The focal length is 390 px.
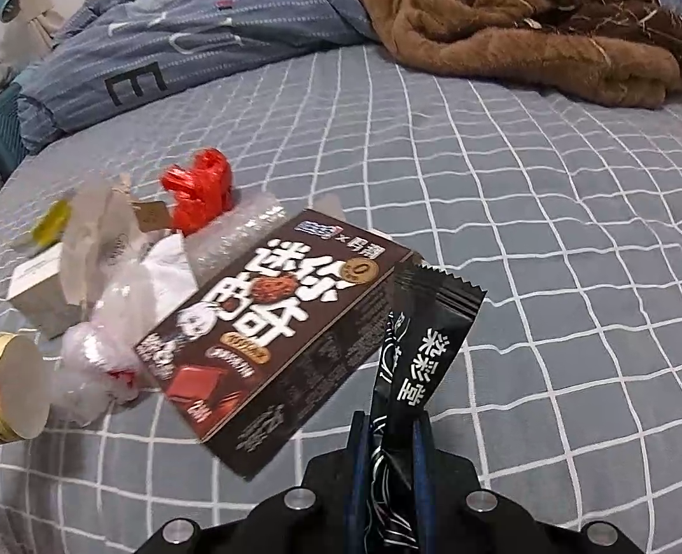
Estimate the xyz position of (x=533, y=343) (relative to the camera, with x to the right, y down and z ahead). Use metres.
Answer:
(0.116, 0.039, 0.214)

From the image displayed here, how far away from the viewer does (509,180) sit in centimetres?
32.7

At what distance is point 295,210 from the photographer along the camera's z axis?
0.342 m

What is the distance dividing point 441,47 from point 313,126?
270 millimetres

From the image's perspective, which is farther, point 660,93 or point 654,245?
point 660,93

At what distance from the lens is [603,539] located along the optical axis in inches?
1.98

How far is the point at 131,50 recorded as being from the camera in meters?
0.695

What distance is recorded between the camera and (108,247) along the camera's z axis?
28.1cm

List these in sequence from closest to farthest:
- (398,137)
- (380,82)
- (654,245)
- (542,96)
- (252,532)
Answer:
(252,532)
(654,245)
(398,137)
(542,96)
(380,82)

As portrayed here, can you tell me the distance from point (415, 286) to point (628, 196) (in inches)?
12.21

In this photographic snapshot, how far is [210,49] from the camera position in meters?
0.710

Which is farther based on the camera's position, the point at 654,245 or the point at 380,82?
the point at 380,82

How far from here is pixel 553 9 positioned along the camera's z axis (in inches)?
20.64

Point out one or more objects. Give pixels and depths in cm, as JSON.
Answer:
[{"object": "bed", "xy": [607, 271], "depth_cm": 24.2}, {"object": "dark box", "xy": [283, 335], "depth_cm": 18.8}, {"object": "black sachet", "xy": [423, 348], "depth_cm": 11.1}]

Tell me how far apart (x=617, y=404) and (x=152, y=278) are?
314mm

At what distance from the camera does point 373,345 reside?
0.223m

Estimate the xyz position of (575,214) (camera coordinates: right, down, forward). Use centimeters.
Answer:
(19.6, -6.0, 28.9)

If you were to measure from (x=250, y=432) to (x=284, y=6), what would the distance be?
0.805 meters
